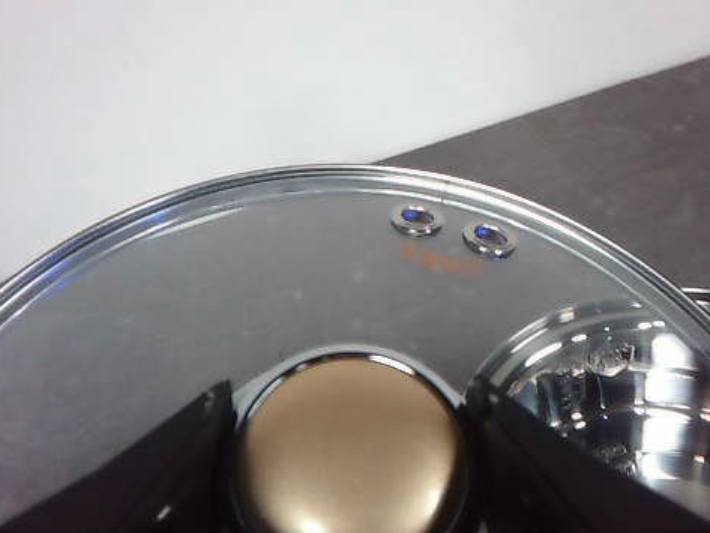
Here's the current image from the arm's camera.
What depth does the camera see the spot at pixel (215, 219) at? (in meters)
0.210 m
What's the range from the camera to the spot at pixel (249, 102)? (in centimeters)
76.7 cm
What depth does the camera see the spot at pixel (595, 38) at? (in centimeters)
84.0 cm
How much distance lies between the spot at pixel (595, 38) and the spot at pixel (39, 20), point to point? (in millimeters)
626 mm
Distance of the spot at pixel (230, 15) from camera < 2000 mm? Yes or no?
yes
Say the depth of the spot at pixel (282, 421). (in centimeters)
11.2 cm
